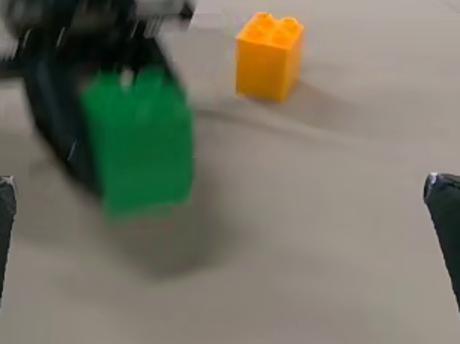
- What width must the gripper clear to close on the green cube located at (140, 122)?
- 1.5 inches
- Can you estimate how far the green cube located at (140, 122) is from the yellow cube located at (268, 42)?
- 5.5 inches
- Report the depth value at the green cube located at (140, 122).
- 8.2 inches
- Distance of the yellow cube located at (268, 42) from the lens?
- 12.7 inches
